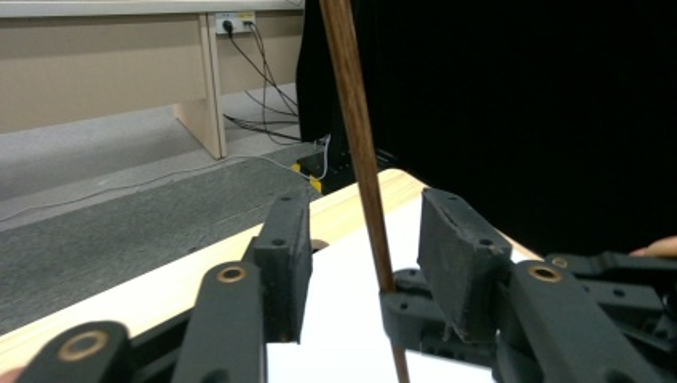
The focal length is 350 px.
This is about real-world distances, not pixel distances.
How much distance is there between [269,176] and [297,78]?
48.9cm

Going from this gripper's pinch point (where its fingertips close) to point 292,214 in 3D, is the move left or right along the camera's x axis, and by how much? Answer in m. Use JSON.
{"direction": "left", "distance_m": 0.021}

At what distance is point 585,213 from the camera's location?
1005mm

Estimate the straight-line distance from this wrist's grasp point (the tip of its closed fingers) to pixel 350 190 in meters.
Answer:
0.444

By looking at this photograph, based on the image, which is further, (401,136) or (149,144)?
(149,144)

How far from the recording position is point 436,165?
137.6 centimetres

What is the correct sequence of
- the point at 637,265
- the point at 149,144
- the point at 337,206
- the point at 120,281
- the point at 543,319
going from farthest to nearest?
the point at 149,144, the point at 120,281, the point at 337,206, the point at 637,265, the point at 543,319

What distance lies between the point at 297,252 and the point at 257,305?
0.023 m

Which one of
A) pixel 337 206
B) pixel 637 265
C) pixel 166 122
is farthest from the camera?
pixel 166 122

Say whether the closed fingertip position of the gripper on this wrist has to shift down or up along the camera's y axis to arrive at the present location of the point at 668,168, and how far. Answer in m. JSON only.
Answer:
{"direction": "up", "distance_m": 0.066}

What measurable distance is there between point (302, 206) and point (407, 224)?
15.43 inches

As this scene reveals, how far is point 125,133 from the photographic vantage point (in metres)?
1.871

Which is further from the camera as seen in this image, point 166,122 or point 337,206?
point 166,122

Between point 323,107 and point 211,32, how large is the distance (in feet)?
1.786

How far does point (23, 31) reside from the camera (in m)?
1.036

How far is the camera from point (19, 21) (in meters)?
1.021

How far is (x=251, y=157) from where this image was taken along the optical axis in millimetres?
1800

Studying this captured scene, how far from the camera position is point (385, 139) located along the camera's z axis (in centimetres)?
155.7

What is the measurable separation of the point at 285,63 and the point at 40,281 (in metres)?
1.277

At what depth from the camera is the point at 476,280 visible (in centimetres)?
7.6

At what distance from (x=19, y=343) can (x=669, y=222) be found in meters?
1.266

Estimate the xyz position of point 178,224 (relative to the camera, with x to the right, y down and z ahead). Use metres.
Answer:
(-0.629, 0.126, 1.361)

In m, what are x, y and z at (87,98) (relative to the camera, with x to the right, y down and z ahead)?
(-0.905, -0.340, 1.239)

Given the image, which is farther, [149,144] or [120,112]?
[149,144]

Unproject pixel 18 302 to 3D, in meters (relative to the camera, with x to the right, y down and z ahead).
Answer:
(-0.959, 0.331, 1.034)

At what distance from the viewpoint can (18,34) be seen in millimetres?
1034

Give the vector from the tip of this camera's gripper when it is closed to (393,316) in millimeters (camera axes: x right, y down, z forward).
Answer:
(11, 38, 14)
